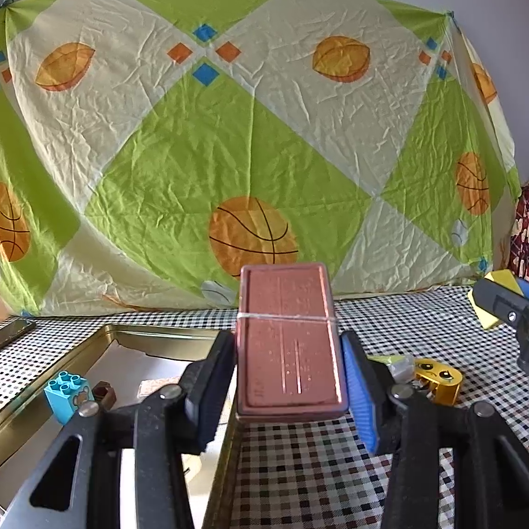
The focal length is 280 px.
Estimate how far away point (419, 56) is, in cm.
49.8
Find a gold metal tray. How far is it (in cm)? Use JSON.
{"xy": [174, 345], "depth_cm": 32.6}
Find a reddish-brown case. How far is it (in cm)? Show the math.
Position in the image: (290, 364)
Opposite edges: (237, 344), (338, 341)
Apparent size = sqrt((338 - 237)^2 + (344 - 341)^2) = 101 px
Real size ≈ 4.1 cm
Depth = focal length * real size / apparent size = 280 * 4.1 / 101 = 11.4 cm
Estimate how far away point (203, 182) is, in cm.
44.3
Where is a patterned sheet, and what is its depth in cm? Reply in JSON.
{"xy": [308, 489], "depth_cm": 15.8}
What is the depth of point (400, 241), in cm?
55.6
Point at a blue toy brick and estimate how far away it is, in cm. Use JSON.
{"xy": [66, 391], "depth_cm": 15.6}
